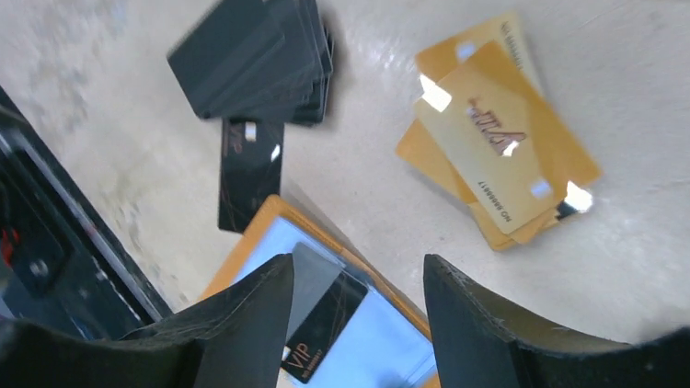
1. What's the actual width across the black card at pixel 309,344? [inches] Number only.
0.9
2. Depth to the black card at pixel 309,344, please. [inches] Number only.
10.2
